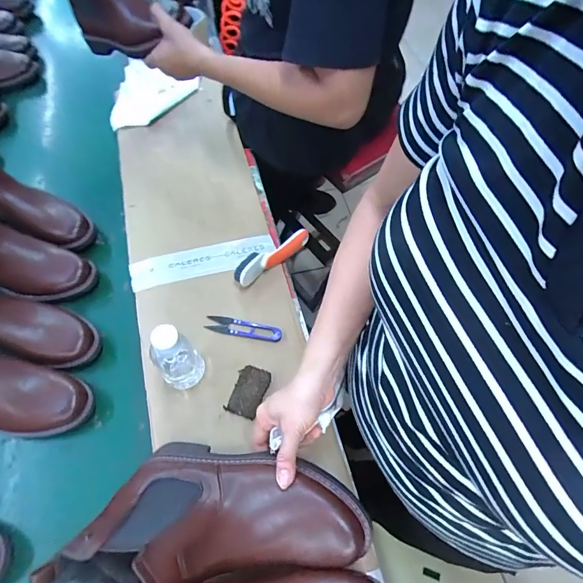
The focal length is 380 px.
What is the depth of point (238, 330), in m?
0.58
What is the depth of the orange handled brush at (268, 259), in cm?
64.5
